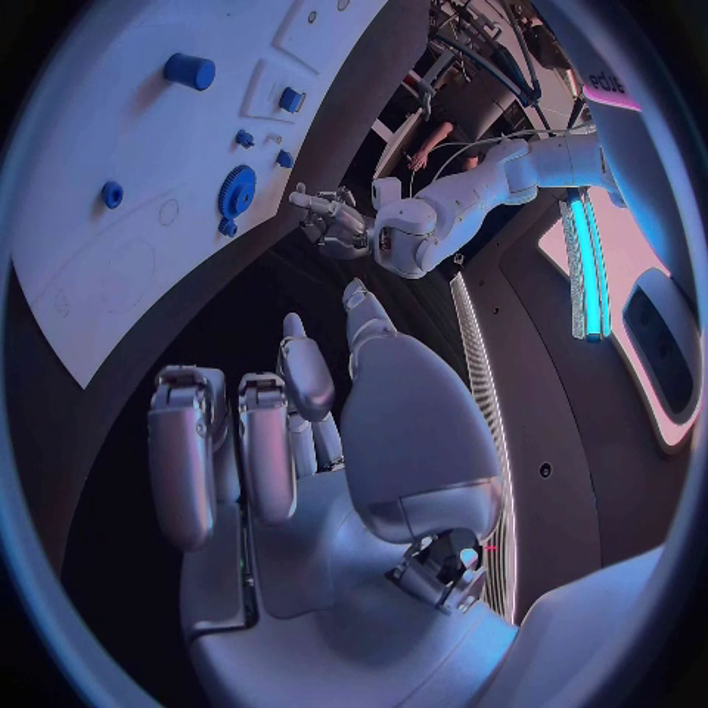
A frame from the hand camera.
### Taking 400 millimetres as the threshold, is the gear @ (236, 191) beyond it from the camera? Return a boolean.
False

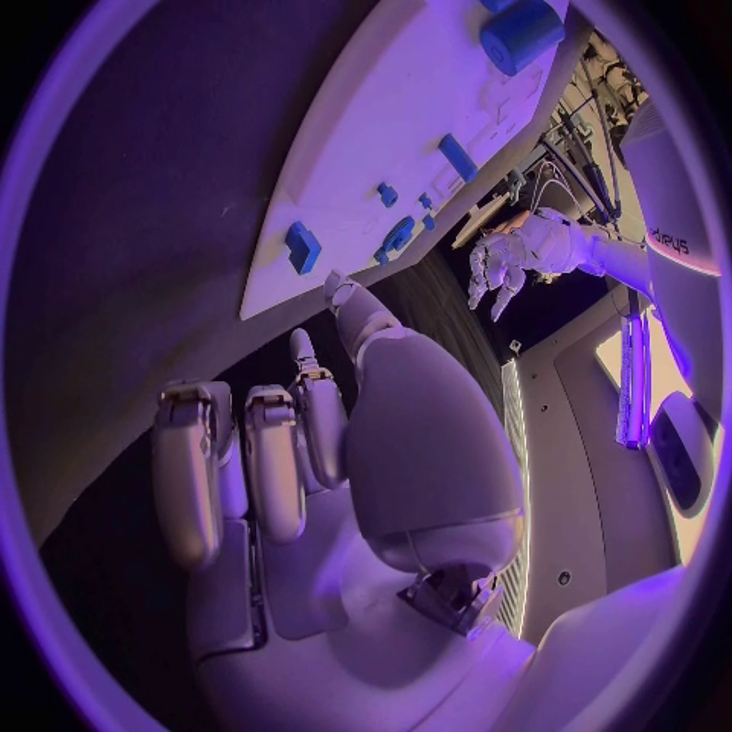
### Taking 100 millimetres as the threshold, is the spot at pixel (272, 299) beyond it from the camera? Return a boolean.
True

